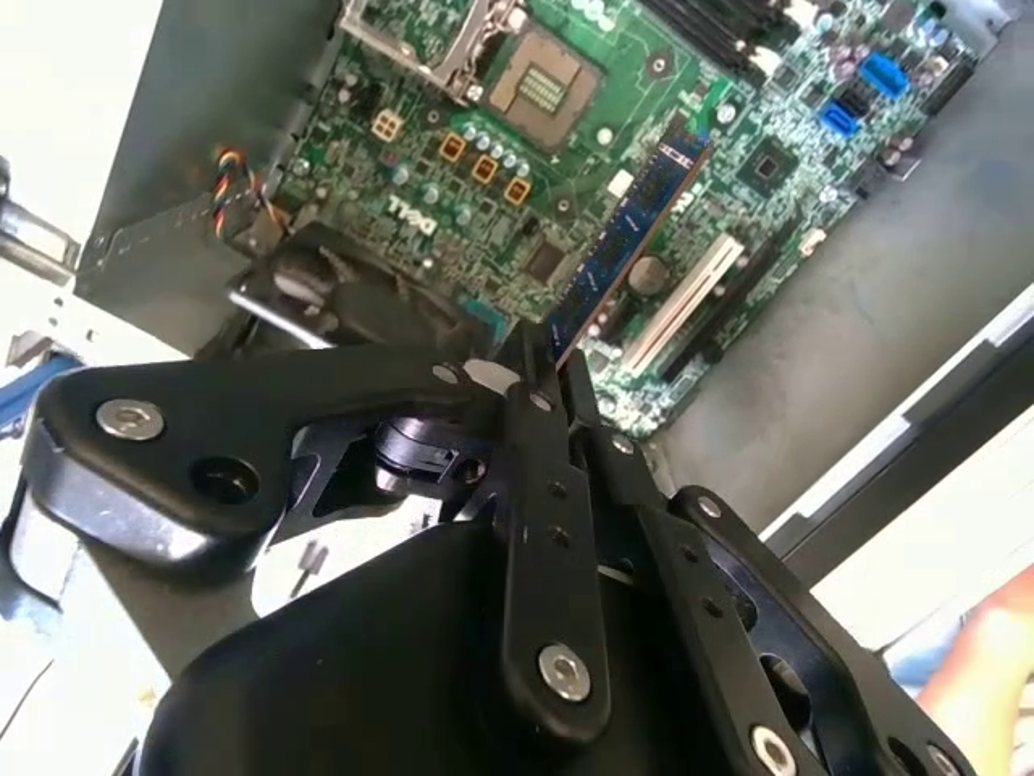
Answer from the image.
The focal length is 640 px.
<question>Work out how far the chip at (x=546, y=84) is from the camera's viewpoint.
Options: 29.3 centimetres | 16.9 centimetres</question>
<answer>29.3 centimetres</answer>
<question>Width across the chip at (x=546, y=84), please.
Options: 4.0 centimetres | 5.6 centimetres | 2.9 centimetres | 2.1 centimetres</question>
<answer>4.0 centimetres</answer>
